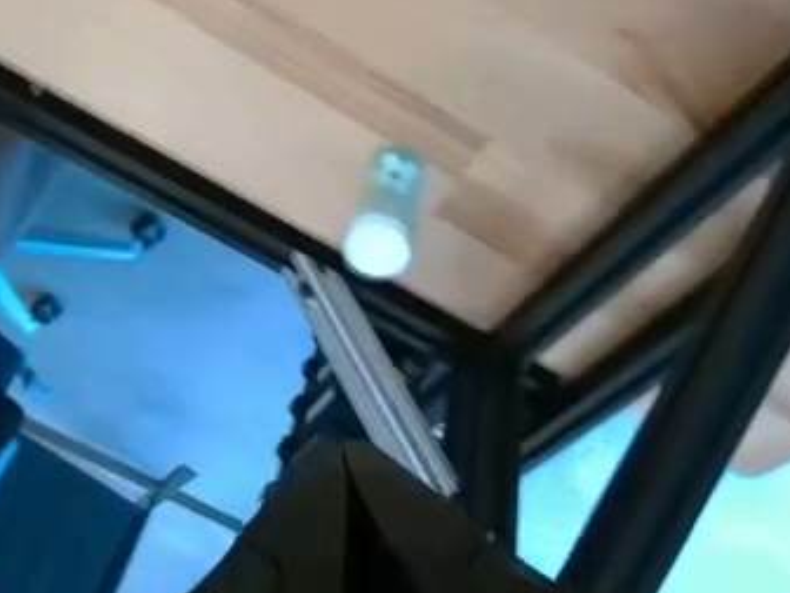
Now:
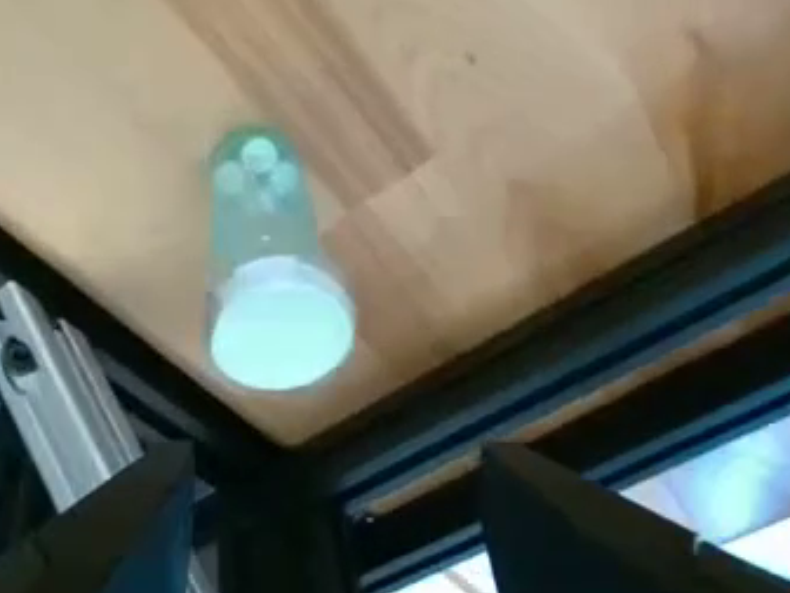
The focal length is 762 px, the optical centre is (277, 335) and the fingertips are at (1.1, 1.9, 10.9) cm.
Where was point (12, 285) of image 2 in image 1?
[298, 253]
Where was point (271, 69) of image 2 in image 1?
[379, 116]
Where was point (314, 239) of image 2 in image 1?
[433, 200]
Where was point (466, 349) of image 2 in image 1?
[578, 253]
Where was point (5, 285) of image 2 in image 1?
[295, 254]
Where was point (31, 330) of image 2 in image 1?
[309, 275]
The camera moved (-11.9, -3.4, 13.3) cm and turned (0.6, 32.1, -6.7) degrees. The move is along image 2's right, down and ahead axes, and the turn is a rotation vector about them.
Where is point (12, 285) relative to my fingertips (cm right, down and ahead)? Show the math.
Same point in image 1: (298, 253)
Lens distortion: small
Without the rotation = (298, 253) rotated by (-0.6, -32.1, 6.7) degrees = (-159, 224)
Parallax in x = -159 - 12 = -171 px
Pixels from centre = -159 - 277 = -436 px
Depth = (focal length * move right - pixels from centre * move ahead) / parallax = (762 * (-11.9) - (-436) * 13.3) / (-171) = (-9067.8 - (-5798.8)) / (-171) = -3269 / (-171) = 19.1 cm
Right of the camera = (x - centre x) * depth / focal length = (12 - 277) * 19.1 / 762 = -6.6 cm
Down from the camera = (y - centre y) * depth / focal length = (285 - 335) * 19.1 / 762 = -1.3 cm
Offset = (right, down, depth) - fingertips = (-6.6, -1.3, 19.1) - (1.1, 1.9, 10.9) = (-7.7, -3.2, 8.2) cm
Is that point where the fingertips would close? no
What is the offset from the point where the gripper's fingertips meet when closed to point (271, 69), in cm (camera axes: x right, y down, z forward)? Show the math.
Same point in image 1: (379, 116)
Lens distortion: small
Without the rotation = (379, 116) rotated by (-0.6, -32.1, 6.7) degrees = (-40, 96)
Parallax in x = -40 - 271 = -311 px
Pixels from centre = -40 - 277 = -317 px
Depth = (focal length * move right - pixels from centre * move ahead) / parallax = (762 * (-11.9) - (-317) * 13.3) / (-311) = (-9067.8 - (-4216.1)) / (-311) = -4851.7 / (-311) = 15.6 cm
Right of the camera = (x - centre x) * depth / focal length = (271 - 277) * 15.6 / 762 = -0.1 cm
Down from the camera = (y - centre y) * depth / focal length = (69 - 335) * 15.6 / 762 = -5.4 cm
Offset = (right, down, depth) - fingertips = (-0.1, -5.4, 15.6) - (1.1, 1.9, 10.9) = (-1.2, -7.3, 4.7) cm
Is that point where the fingertips would close? no
